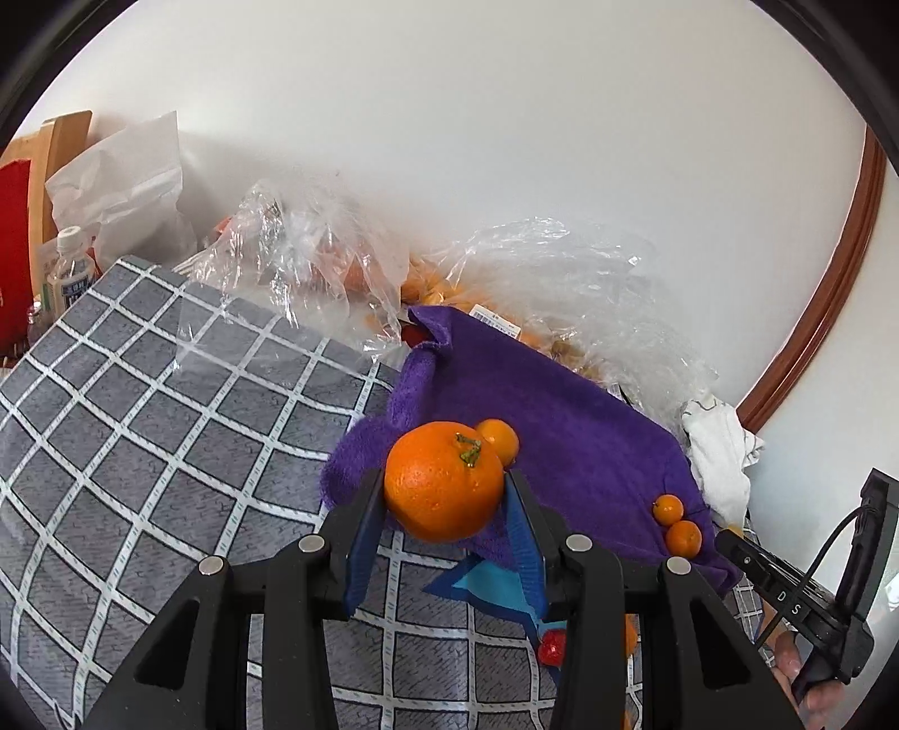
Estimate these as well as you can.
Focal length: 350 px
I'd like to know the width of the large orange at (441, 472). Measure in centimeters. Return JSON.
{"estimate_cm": 3.8}

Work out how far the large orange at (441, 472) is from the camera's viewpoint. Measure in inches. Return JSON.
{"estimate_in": 4.0}

